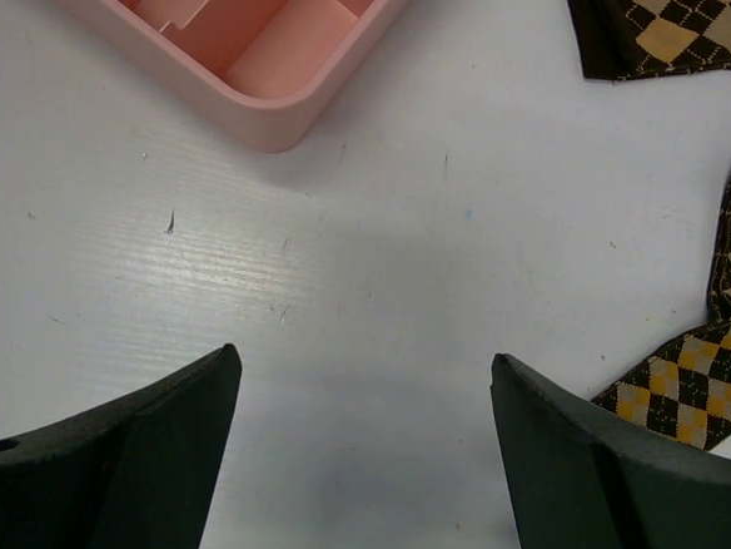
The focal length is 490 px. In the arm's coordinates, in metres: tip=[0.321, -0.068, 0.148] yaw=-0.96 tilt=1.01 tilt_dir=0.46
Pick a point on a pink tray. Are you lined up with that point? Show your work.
Pink tray: pixel (258, 65)
Spot straight below the gripper: (318, 359)
Error right in the picture ≈ -0.041 m
Error up in the picture ≈ 0.169 m
Picture right, in the arm's axes = (cos(yaw), sin(yaw)) = (cos(-0.96), sin(-0.96)) = (0.574, -0.819)
Picture up, in the arm's axes = (-sin(yaw), cos(yaw)) = (0.819, 0.574)
Move = error right × picture right + error up × picture up = -0.041 × (0.574, -0.819) + 0.169 × (0.819, 0.574) = (0.115, 0.131) m
New position = tip + move = (0.321, -0.068) + (0.115, 0.131) = (0.436, 0.063) m
Length of the move = √(0.115² + 0.131²) = 0.174 m
Lined up (within 0.02 m)? 0.174 ≥ 0.02, so no
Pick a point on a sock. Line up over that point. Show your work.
Sock: pixel (715, 379)
Spot straight below the gripper: (318, 359)
Error right in the picture ≈ 0.264 m
Error up in the picture ≈ -0.009 m
Picture right, in the arm's axes = (cos(yaw), sin(yaw)) = (cos(-0.96), sin(-0.96)) = (0.574, -0.819)
Picture up, in the arm's axes = (-sin(yaw), cos(yaw)) = (0.819, 0.574)
Move = error right × picture right + error up × picture up = 0.264 × (0.574, -0.819) + (-0.009) × (0.819, 0.574) = (0.144, -0.221) m
New position = tip + move = (0.321, -0.068) + (0.144, -0.221) = (0.465, -0.289) m
Length of the move = √(0.144² + (-0.221)²) = 0.264 m
Already lined up (within 0.02 m)? 0.264 ≥ 0.02, so no
